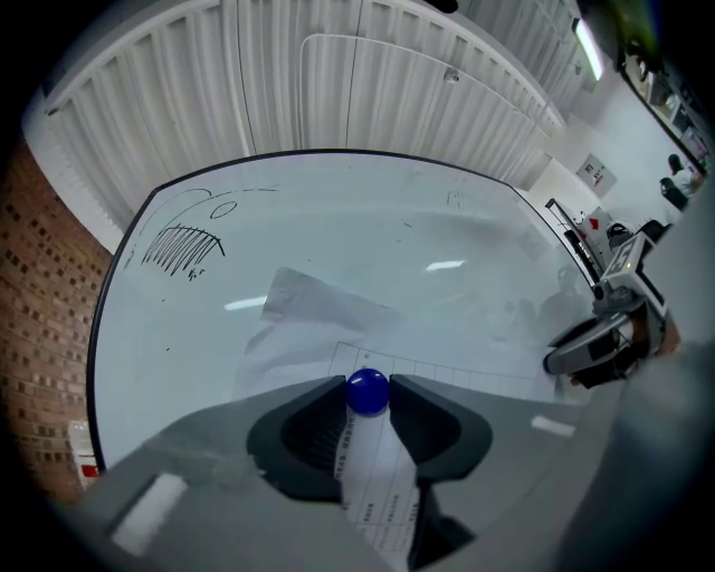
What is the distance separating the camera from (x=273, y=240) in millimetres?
150

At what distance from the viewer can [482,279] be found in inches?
6.96

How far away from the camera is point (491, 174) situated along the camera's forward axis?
1.33 m

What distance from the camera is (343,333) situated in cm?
12.5

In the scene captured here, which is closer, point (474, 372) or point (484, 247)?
point (474, 372)

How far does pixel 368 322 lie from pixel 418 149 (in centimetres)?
156.6

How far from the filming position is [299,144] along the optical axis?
3.033ft

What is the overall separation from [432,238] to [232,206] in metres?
0.25

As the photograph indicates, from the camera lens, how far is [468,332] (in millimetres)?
141

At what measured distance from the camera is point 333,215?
18.0 cm

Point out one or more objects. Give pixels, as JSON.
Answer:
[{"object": "blue magnet", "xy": [368, 393]}]

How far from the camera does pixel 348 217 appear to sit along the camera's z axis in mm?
182

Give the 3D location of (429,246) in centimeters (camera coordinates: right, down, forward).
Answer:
(8.1, -4.8, 18.4)

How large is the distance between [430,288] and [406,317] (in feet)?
0.14

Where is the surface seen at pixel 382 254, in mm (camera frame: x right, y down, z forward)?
(23, -33, 165)

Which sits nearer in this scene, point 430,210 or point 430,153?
point 430,210

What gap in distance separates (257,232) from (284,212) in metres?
0.04

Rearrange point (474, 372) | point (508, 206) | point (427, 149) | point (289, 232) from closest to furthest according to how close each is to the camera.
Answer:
1. point (474, 372)
2. point (289, 232)
3. point (508, 206)
4. point (427, 149)
